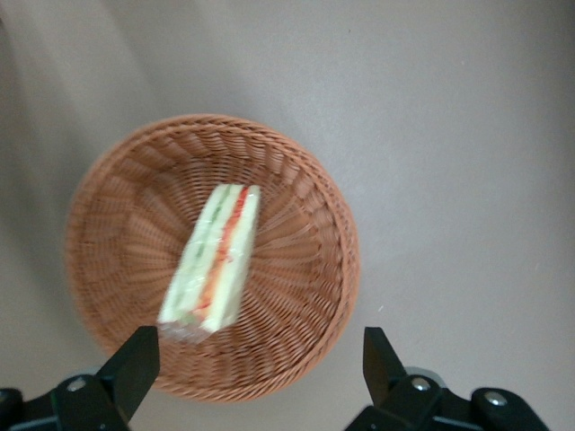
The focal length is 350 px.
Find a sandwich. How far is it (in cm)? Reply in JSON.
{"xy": [213, 262], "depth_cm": 29.7}
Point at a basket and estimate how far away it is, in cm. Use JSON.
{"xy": [296, 270], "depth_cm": 38.4}
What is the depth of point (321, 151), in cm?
37.7
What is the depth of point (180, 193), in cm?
37.5
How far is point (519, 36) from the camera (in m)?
0.357
